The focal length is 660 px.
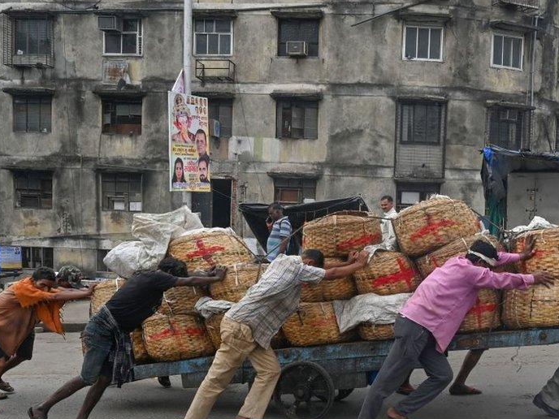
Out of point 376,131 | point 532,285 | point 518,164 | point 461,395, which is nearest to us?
point 532,285

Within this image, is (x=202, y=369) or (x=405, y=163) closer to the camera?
(x=202, y=369)

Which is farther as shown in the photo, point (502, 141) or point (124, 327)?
point (502, 141)

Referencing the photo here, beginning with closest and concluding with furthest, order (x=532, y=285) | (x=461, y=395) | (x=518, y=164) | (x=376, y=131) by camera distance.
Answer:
(x=532, y=285) → (x=461, y=395) → (x=518, y=164) → (x=376, y=131)

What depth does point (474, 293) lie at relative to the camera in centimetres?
508

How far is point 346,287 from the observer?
223 inches

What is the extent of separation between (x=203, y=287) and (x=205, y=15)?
57.7ft

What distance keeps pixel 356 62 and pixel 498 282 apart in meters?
17.0

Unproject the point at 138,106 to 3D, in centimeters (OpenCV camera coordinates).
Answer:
(-476, -348, 2259)

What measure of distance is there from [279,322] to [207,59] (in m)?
17.8

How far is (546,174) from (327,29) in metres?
10.2

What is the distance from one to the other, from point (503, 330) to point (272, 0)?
1790 cm

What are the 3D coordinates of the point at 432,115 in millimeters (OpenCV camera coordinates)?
(4980, -3054, 21083)

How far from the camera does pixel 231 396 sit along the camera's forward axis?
21.7 feet

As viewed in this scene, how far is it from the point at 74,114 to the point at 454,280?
20130 mm

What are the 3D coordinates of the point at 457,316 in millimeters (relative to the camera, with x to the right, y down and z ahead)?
(1381, 832, 5056)

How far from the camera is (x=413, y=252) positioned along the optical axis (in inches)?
222

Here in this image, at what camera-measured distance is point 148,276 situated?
533cm

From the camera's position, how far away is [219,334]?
5.70 metres

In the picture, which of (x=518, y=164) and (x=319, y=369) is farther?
(x=518, y=164)

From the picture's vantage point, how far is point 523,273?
5.35 metres

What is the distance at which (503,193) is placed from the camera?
12745 mm

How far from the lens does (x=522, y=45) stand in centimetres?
2188
